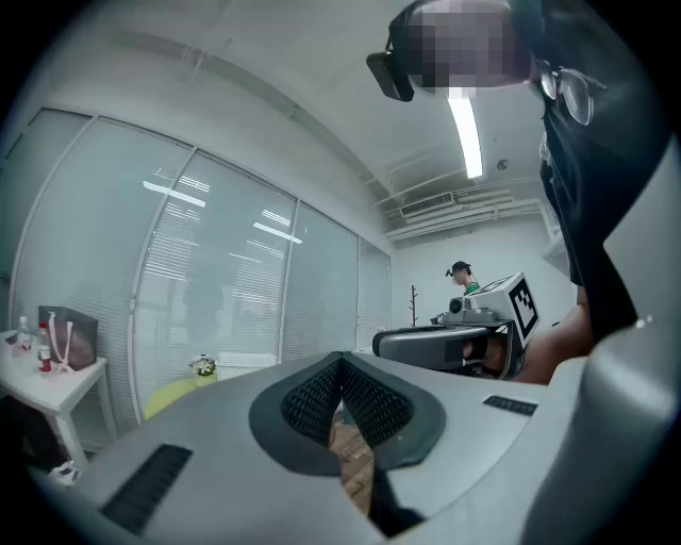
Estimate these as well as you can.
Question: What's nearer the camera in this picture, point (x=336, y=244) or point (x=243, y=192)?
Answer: point (x=243, y=192)

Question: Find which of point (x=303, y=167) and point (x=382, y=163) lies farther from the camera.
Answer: point (x=382, y=163)

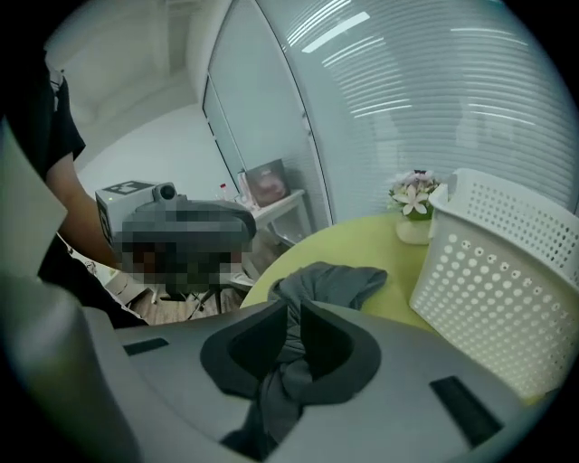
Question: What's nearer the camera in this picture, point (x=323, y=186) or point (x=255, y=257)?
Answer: point (x=323, y=186)

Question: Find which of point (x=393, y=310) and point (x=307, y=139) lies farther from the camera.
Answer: point (x=307, y=139)

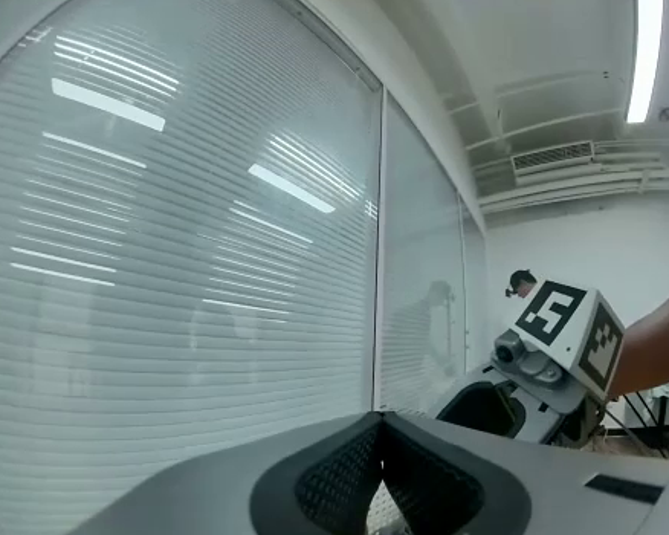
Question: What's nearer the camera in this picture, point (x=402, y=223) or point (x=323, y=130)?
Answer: point (x=323, y=130)

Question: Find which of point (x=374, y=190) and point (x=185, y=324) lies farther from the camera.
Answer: point (x=374, y=190)

